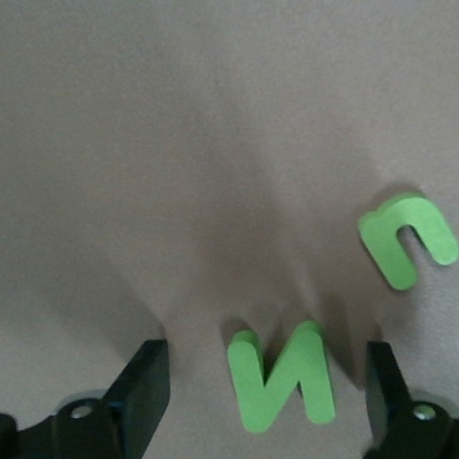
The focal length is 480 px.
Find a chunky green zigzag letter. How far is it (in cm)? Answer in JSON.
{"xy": [301, 363], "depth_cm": 14.8}
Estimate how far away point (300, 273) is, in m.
0.149
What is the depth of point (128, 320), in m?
0.152
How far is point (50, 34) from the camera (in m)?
0.138
